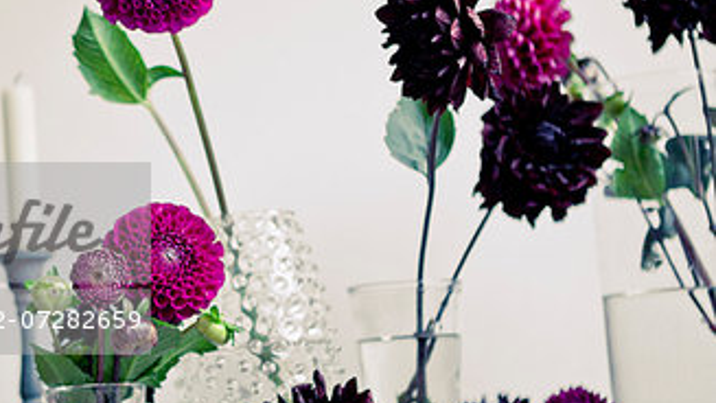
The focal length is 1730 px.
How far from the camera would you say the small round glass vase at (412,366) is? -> Estimated at 110.3 cm.
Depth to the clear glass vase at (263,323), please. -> I'd say 112.6 cm.
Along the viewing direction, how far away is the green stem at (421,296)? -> Estimated at 110.8 cm.
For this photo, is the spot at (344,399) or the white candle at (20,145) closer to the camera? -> The spot at (344,399) is nearer.
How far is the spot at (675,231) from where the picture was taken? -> About 113.2 cm.
